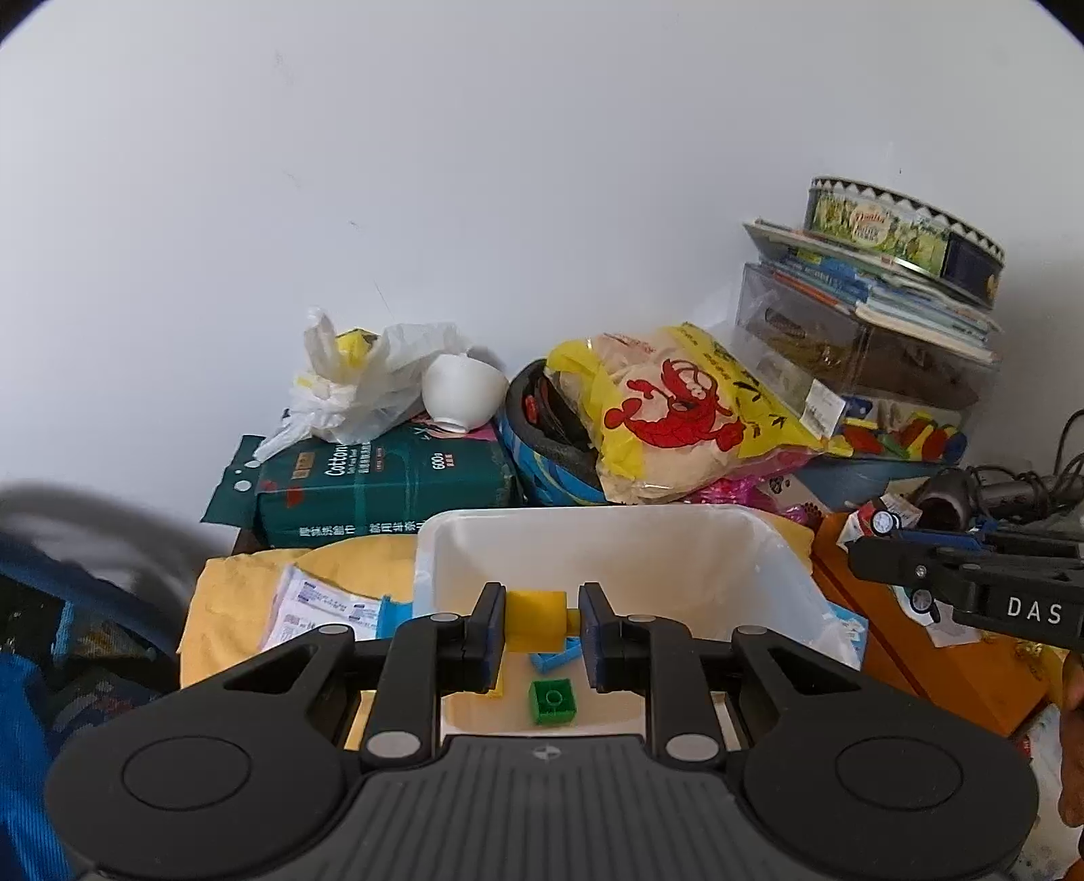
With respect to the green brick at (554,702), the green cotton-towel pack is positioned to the left in the frame.
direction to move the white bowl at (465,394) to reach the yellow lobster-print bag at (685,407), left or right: right
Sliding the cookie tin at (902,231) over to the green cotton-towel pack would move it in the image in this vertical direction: down.
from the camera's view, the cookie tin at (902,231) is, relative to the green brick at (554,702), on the right.
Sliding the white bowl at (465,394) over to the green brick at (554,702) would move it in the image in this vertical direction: down.
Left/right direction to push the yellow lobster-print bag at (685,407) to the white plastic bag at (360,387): left.
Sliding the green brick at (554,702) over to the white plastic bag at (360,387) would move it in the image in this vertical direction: up.
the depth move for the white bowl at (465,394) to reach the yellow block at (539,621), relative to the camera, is closer
